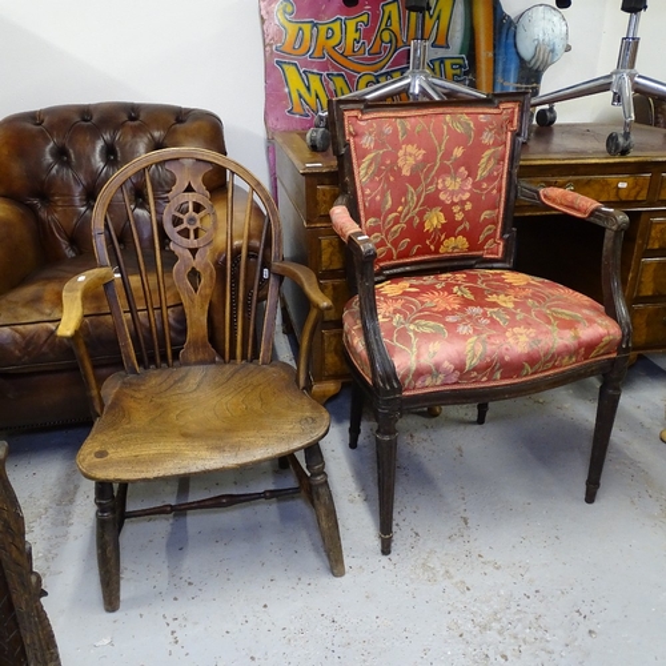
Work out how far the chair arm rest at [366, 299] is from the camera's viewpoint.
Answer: 187 cm
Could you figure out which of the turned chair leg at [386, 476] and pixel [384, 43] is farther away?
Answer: Pixel [384, 43]
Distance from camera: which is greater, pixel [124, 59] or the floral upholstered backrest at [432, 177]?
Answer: Pixel [124, 59]
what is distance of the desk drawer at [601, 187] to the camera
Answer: 227 cm
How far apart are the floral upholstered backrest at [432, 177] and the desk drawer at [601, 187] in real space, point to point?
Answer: 47 cm
